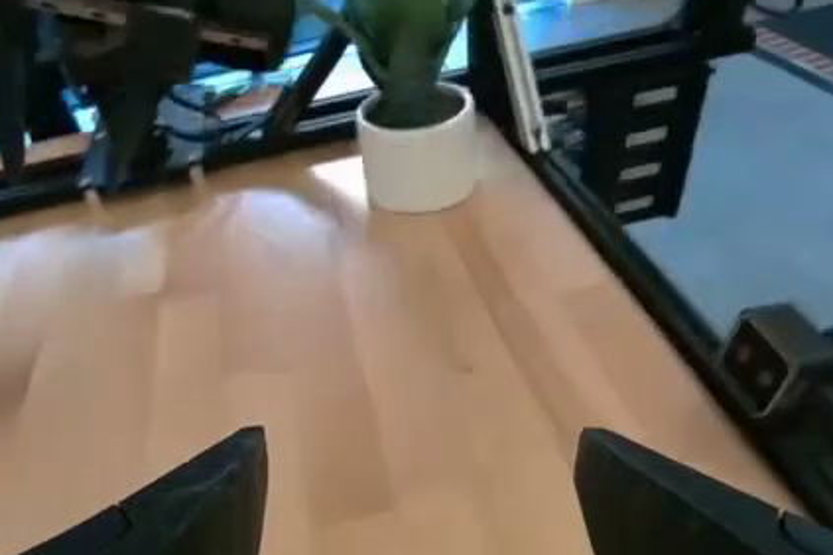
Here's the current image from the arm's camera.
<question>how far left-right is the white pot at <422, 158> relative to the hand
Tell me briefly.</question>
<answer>My estimate is 0.04 m right.</answer>
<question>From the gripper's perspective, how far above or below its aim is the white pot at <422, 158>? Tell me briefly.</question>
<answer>Offset is 0.03 m up.</answer>
